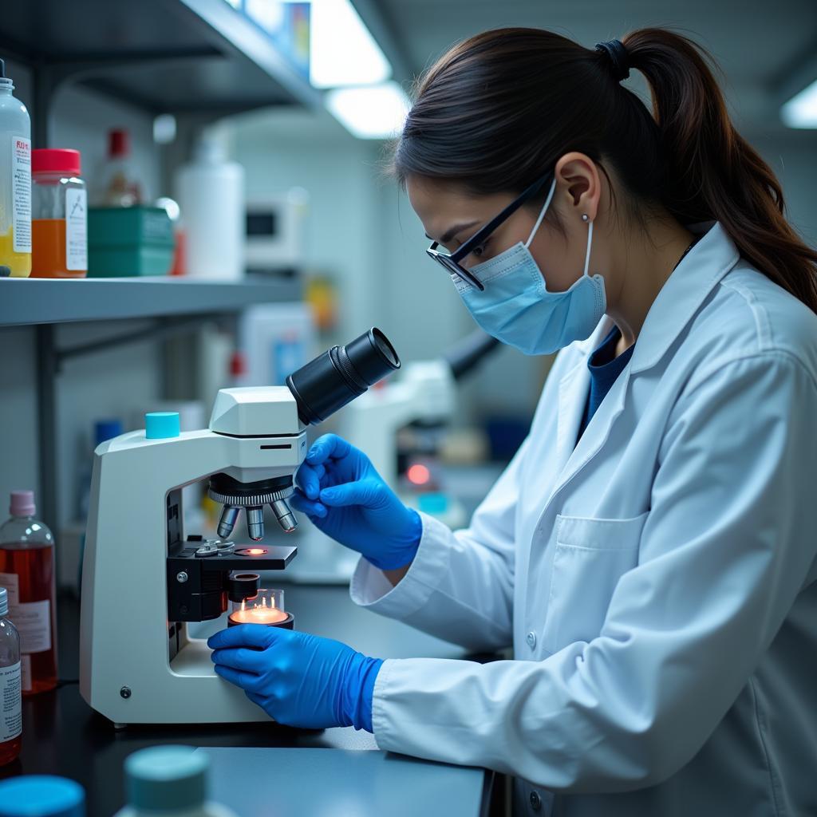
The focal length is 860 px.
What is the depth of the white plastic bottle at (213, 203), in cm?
195.8
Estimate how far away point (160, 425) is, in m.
1.068
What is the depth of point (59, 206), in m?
1.155
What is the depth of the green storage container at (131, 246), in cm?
140.7
